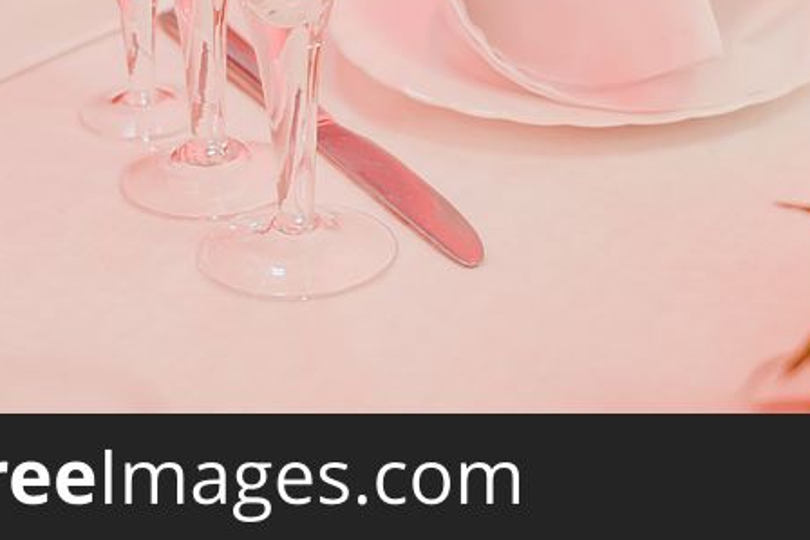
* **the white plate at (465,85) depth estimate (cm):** 109.0
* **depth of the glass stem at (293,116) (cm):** 97.2
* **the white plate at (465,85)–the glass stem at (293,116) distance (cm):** 13.0
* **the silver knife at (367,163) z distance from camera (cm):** 105.2
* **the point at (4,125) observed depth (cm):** 108.6
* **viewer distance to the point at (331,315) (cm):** 96.2
